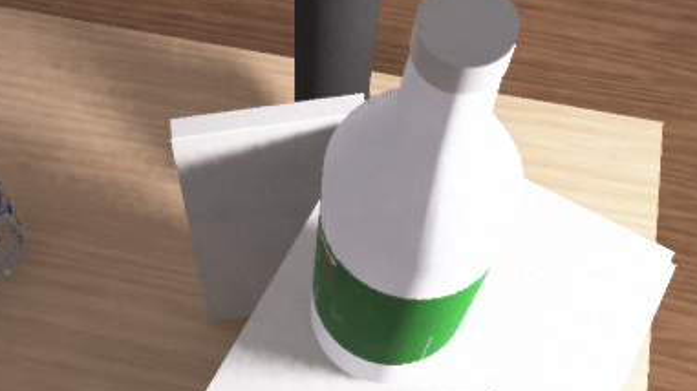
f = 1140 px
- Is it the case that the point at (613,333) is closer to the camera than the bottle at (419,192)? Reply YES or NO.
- NO
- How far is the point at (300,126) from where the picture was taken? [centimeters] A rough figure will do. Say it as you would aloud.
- sixty-six centimetres
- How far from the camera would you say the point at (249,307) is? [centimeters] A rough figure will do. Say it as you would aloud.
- ninety-eight centimetres
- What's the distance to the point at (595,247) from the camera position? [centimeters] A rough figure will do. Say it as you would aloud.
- sixty-three centimetres
